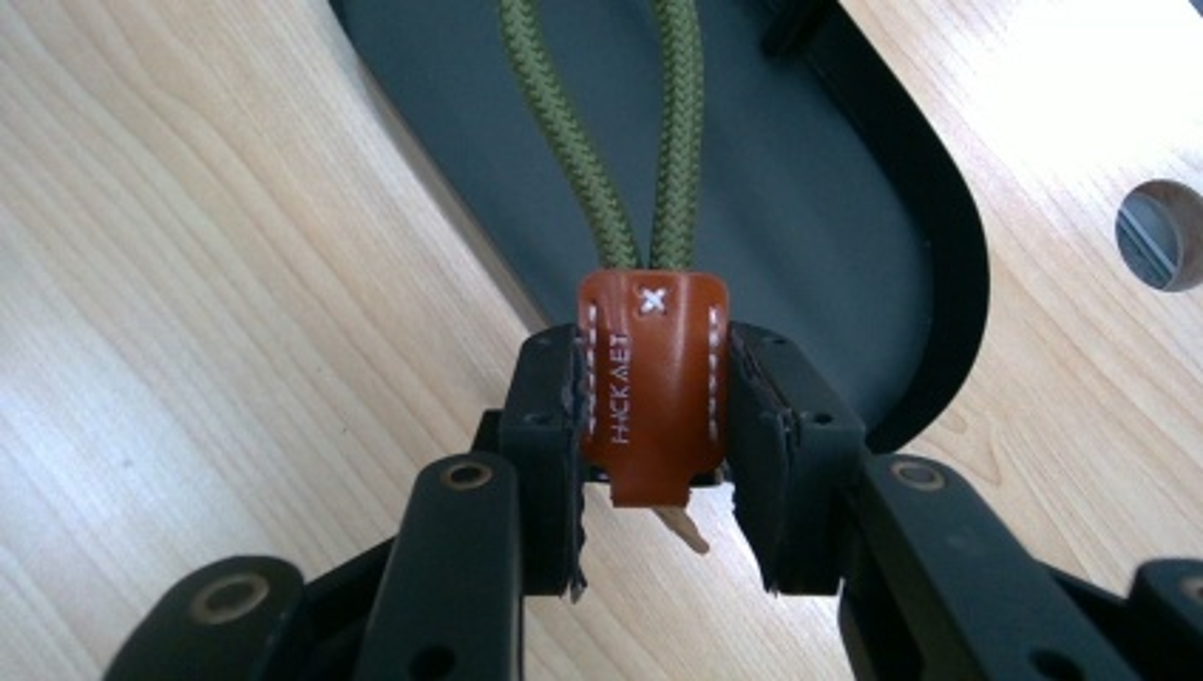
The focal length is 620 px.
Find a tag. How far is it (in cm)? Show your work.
Pixel: (648, 310)
Endpoints: (653, 270), (653, 506)
Apparent span = 506 - 270 = 236 px
Actual span ~ 3.1 cm
Distance = focal length * actual span / apparent span = 620 * 3.1 / 236 = 8.1 cm
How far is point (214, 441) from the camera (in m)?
0.216
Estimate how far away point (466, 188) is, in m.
0.233
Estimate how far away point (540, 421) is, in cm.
7.1
